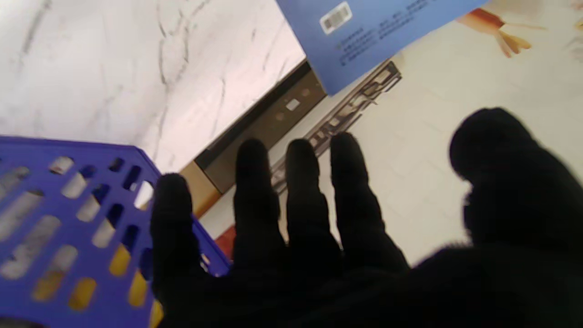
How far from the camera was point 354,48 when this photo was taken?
13.2cm

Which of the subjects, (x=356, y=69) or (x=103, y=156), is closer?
(x=356, y=69)

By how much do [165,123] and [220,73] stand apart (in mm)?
86

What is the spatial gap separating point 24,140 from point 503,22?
0.586 m

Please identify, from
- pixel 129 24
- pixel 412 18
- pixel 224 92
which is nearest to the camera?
pixel 412 18

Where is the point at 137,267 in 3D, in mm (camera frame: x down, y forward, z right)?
(76, 183, -110)

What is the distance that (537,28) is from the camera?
1.157ft

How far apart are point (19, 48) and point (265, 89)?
27.8 centimetres

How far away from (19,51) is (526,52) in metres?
0.556

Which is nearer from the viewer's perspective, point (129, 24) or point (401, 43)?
point (401, 43)

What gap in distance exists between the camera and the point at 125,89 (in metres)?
0.219

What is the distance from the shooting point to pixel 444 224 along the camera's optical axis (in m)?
0.369

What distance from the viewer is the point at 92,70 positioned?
0.188 metres

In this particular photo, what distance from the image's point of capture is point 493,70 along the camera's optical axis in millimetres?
361

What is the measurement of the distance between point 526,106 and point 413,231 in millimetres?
234

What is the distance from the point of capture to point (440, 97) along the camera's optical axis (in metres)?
0.383

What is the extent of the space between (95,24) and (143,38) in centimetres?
3.5

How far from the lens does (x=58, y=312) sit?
133 millimetres

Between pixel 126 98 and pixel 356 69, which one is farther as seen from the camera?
pixel 126 98

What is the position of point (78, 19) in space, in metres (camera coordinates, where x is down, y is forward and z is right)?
(-0.094, 0.160, -0.136)

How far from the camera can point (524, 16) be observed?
36.0 centimetres

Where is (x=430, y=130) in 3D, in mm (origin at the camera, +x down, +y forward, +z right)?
(-53, 386, 224)

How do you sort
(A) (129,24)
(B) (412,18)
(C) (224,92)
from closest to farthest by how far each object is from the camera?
(B) (412,18) < (A) (129,24) < (C) (224,92)
